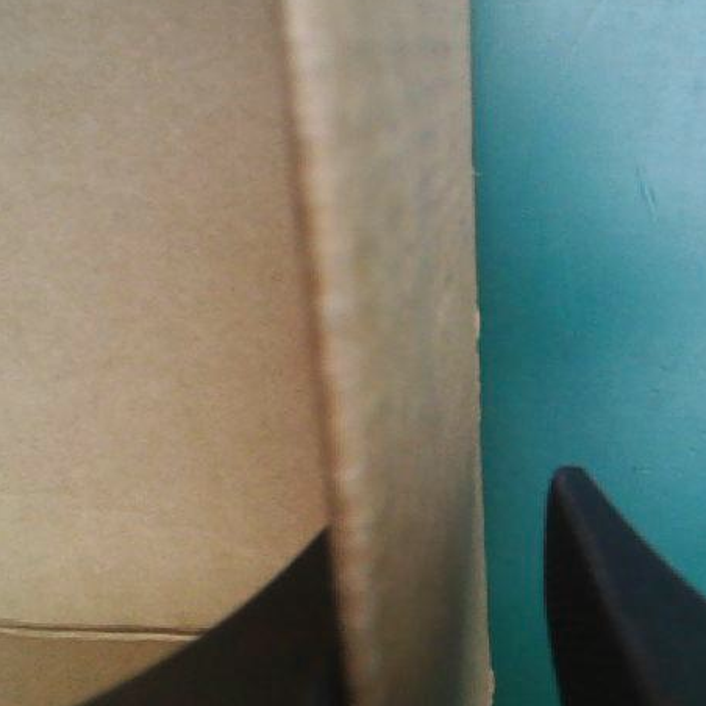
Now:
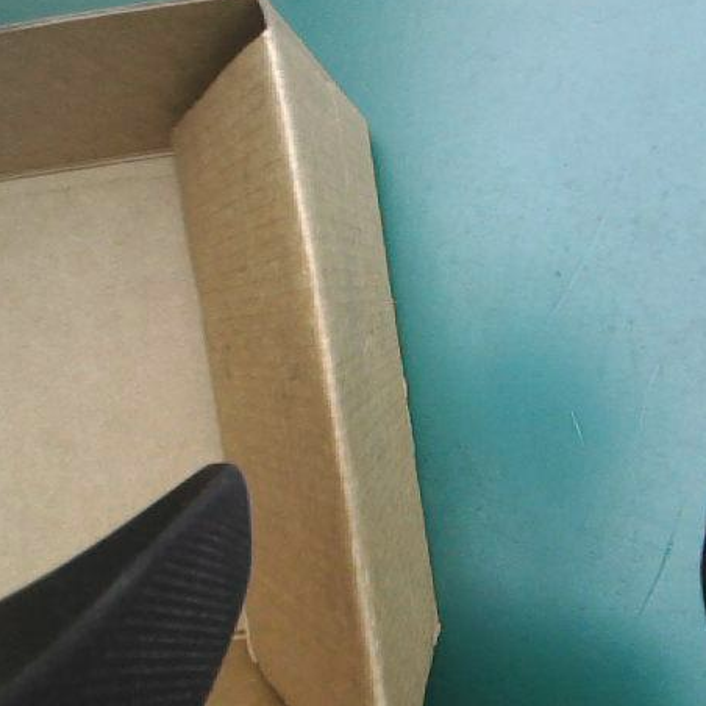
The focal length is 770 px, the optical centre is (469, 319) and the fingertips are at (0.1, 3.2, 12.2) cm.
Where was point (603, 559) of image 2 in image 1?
[676, 403]
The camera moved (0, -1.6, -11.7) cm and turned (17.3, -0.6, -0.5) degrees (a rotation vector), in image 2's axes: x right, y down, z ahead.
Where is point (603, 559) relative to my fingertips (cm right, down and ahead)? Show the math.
In image 1: (676, 403)
Lens distortion: small
Without the rotation = (676, 403) rotated by (-17.3, 0.6, 0.5) degrees = (701, 657)
Parallax in x = 701 − 603 = 98 px
Pixels from centre = 701 − 469 = 232 px
Depth = (focal length × move right − pixels from centre × move ahead) / parallax = (770 × 0 − 232 × (-11.7)) / 98 = (0 − (-2714.4)) / 98 = 2714.4 / 98 = 27.7 cm
Right of the camera = (x − centre x) × depth / focal length = (603 − 469) × 27.7 / 770 = 4.8 cm
Down from the camera = (y − centre y) × depth / focal length = (559 − 319) × 27.7 / 770 = 8.6 cm
From the fingertips = (right, down, depth) − fingertips = (4.8, 8.6, 27.7) − (0.1, 3.2, 12.2) = (4.7, 5.4, 15.5) cm
Between the fingers? no
